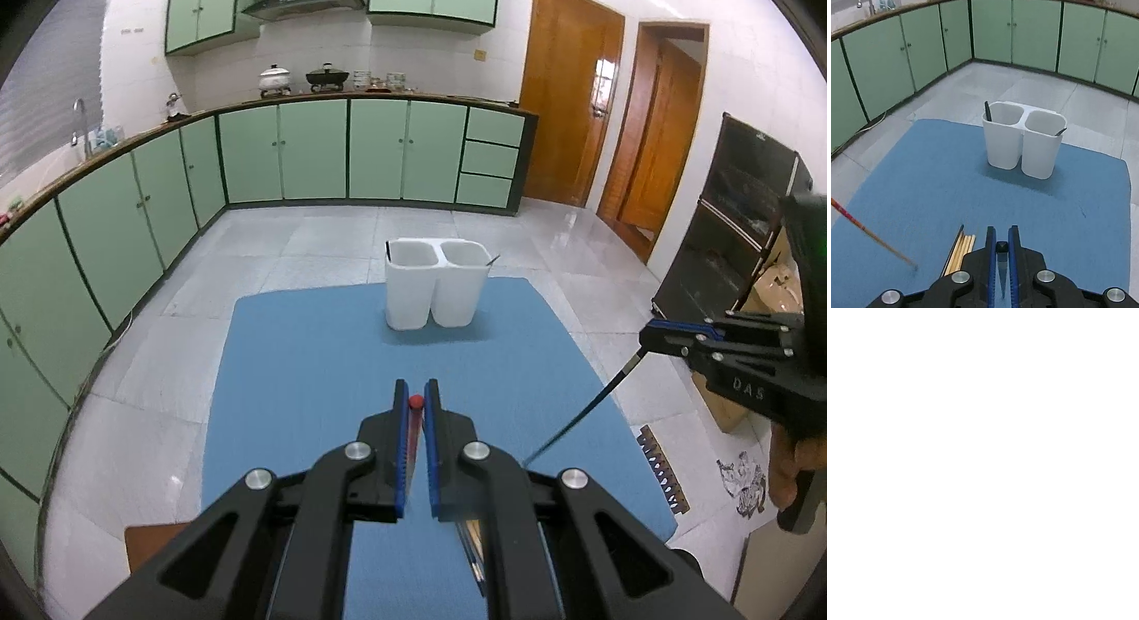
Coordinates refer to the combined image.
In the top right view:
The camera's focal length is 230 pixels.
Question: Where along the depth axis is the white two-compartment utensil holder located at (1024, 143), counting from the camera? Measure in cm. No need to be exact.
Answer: 41 cm.

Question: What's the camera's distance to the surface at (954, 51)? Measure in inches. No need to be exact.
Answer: 81 in.

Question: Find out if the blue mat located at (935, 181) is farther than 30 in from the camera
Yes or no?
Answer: No.

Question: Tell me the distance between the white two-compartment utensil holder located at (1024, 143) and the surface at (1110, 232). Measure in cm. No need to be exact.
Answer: 23 cm.

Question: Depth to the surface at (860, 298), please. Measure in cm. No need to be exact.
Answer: 29 cm.

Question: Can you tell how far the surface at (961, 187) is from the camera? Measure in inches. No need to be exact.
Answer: 18 in.

